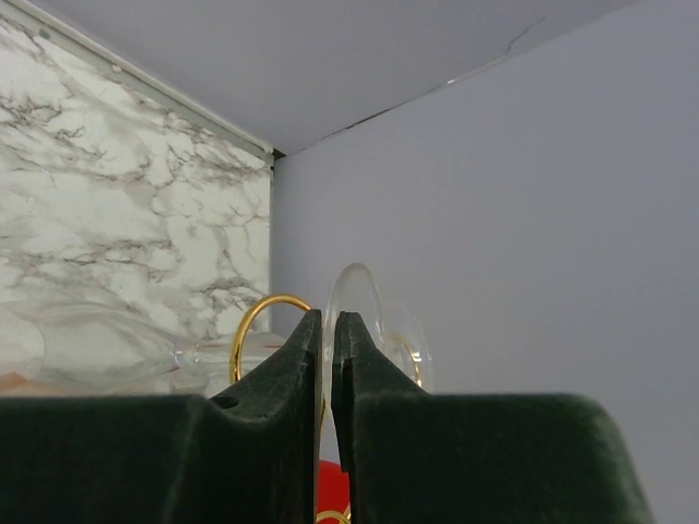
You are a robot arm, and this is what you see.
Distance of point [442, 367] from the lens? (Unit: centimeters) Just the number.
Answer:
53.3
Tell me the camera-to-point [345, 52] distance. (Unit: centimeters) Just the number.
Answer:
54.8
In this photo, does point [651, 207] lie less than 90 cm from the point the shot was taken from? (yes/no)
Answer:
Yes
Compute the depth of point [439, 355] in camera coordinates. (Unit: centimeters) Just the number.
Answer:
53.9
